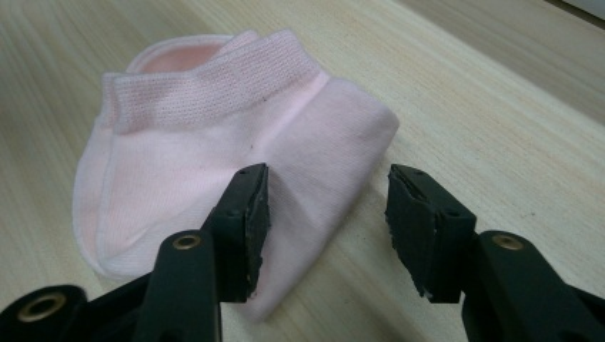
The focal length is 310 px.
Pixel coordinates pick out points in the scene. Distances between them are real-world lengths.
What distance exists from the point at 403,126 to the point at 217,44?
0.085 metres

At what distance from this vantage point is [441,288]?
0.068 meters

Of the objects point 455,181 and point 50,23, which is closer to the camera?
point 455,181

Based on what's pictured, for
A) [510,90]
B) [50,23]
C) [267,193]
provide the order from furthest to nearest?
[50,23], [510,90], [267,193]

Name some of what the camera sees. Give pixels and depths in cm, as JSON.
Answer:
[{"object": "sock", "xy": [214, 156], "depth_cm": 10.5}]

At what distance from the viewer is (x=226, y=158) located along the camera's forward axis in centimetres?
10.5

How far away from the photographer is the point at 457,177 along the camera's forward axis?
113mm

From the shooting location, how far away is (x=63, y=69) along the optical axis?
15.2 centimetres

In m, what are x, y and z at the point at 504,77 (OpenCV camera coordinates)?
(0.083, -0.038, 0.127)

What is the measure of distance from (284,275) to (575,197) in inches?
4.10

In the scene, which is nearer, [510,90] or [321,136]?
[321,136]

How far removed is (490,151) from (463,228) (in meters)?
0.067

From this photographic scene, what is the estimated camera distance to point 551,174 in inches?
4.35

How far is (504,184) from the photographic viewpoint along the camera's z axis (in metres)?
0.111

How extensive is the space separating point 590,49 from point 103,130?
0.665ft

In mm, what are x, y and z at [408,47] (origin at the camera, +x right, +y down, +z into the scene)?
(47, -54, 137)

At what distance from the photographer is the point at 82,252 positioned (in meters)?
0.112

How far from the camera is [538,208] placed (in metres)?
0.107
